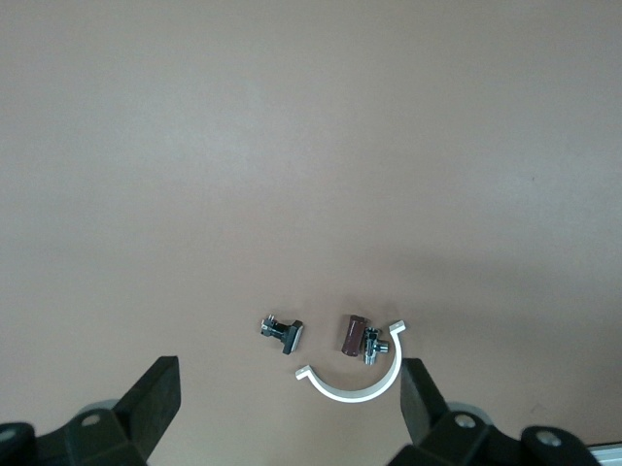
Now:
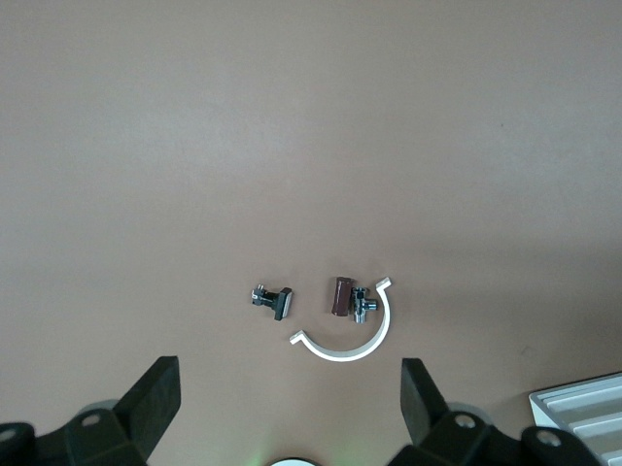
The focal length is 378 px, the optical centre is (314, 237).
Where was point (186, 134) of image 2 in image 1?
[211, 155]
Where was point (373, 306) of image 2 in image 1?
[385, 348]
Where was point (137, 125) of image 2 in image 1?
[162, 141]
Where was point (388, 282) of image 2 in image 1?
[402, 327]
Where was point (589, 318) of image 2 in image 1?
[605, 383]
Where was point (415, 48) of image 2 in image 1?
[453, 93]
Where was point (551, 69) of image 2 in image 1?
[588, 128]
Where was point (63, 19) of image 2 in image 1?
[101, 29]
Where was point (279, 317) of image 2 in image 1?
[287, 351]
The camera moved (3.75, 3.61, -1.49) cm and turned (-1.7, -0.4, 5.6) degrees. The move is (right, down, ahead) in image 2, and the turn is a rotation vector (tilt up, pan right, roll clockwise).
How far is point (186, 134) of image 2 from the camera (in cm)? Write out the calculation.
Same point in image 1: (211, 155)
Lens distortion: small
Without the rotation = (211, 155) rotated by (1.7, 0.4, -5.6) degrees = (205, 154)
Shift in y = 154 - 134 = 20 px
Pixels from centre = 154 - 237 = -83 px
Depth = (focal length * move down - pixels from centre * move ahead) / shift = (378 * 3.61 - (-83) * (-1.49)) / 20 = (1364.58 - 123.67) / 20 = 1240.91 / 20 = 62.0 cm
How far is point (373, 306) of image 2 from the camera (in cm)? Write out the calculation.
Same point in image 1: (385, 348)
Lens distortion: small
Without the rotation = (385, 348) rotated by (1.7, 0.4, -5.6) degrees = (397, 329)
Shift in x = 397 - 373 = 24 px
Pixels from centre = 397 - 314 = 83 px
Depth = (focal length * move right - pixels from centre * move ahead) / shift = (378 * 3.75 - 83 * (-1.49)) / 24 = (1417.5 - (-123.67)) / 24 = 1541.17 / 24 = 64.2 cm
